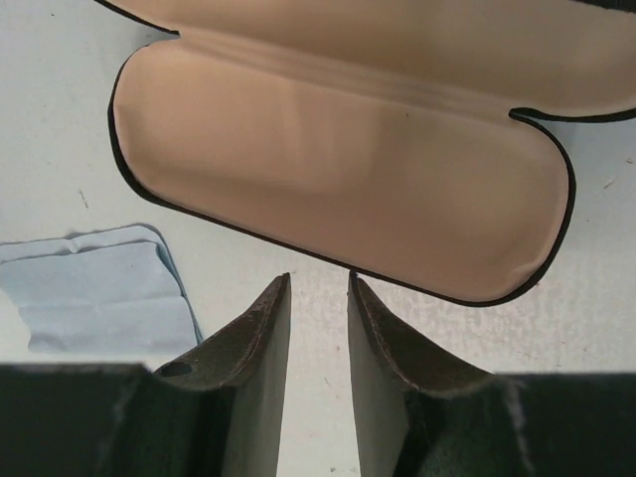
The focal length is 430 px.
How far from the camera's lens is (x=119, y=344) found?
24.8 centimetres

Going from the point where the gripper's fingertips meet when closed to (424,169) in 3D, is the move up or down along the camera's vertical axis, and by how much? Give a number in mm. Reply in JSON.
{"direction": "up", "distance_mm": 40}

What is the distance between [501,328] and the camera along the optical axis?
0.533ft

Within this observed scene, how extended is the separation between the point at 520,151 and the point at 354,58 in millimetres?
61

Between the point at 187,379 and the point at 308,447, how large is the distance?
0.606 feet

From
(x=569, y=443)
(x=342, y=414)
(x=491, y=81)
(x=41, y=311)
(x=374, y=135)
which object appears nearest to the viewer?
(x=569, y=443)

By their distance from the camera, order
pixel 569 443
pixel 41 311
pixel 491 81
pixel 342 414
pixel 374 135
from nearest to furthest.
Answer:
pixel 569 443
pixel 491 81
pixel 374 135
pixel 342 414
pixel 41 311

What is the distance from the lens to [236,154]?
0.165m

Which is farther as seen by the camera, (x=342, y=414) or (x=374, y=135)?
(x=342, y=414)

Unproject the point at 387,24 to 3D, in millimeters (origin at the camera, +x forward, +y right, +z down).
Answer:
(129, 21, -65)

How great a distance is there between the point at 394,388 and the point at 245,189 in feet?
0.404

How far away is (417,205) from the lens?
146mm

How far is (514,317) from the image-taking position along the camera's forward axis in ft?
0.522

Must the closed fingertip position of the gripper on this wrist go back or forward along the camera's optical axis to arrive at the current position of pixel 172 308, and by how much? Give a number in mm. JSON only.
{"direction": "forward", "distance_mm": 71}

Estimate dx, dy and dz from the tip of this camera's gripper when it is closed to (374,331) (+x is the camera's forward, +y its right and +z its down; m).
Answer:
(-0.055, 0.012, 0.004)

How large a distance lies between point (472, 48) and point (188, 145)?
10.8cm

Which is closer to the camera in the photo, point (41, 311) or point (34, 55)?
point (34, 55)

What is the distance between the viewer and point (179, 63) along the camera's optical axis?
160 mm

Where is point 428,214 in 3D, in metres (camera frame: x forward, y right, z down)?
(0.145, 0.038, -0.008)

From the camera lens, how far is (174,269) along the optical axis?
0.689 feet

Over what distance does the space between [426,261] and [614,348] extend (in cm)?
7.5

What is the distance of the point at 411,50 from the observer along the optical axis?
13.1 centimetres

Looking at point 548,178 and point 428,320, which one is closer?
point 548,178

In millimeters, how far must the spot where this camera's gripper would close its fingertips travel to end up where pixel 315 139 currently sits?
53

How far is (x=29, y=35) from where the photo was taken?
18.8 cm

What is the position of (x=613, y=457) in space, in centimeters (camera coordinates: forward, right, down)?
(2.9, 2.0, 1.5)

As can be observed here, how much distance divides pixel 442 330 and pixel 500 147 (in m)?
0.076
